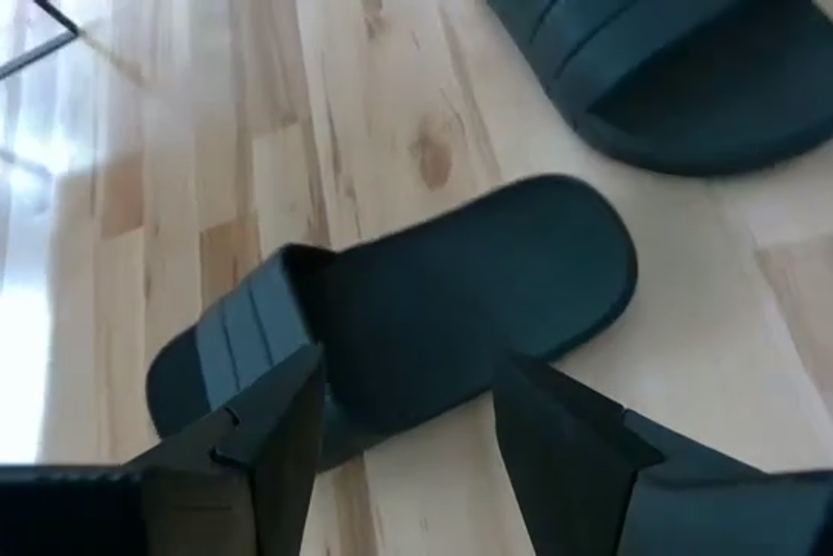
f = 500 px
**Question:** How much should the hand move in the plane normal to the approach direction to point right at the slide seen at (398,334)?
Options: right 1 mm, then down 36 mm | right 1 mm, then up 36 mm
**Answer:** right 1 mm, then down 36 mm

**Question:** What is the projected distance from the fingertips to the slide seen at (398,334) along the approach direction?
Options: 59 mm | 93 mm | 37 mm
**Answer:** 93 mm

